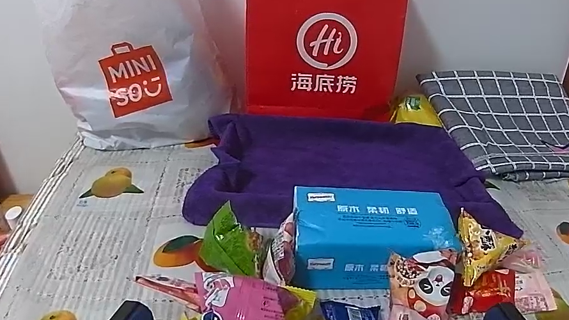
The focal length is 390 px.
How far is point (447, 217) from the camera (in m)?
0.371
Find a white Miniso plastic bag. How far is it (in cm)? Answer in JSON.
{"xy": [139, 78], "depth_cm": 47.7}
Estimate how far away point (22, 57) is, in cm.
53.7
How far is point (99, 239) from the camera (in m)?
0.379
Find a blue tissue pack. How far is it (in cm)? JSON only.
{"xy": [345, 232], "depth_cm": 34.3}
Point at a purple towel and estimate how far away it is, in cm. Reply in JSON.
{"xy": [267, 156], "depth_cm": 54.0}
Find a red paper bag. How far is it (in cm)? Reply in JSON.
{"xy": [324, 24], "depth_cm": 50.4}
